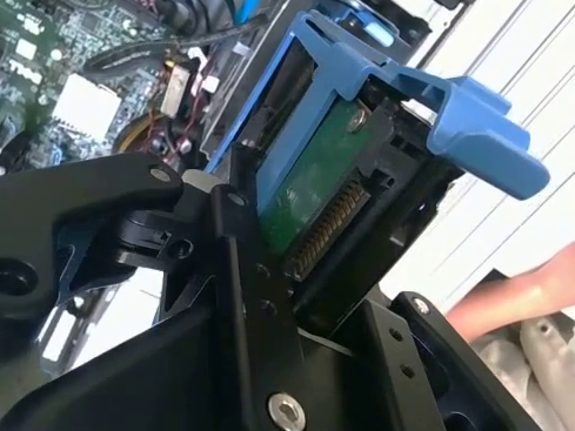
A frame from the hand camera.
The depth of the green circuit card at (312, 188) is 0.11 metres.
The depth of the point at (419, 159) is 0.09 metres.
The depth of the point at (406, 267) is 0.51 metres.
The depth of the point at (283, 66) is 0.17 metres.
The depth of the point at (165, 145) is 0.34 metres.
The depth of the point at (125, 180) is 0.10 metres.
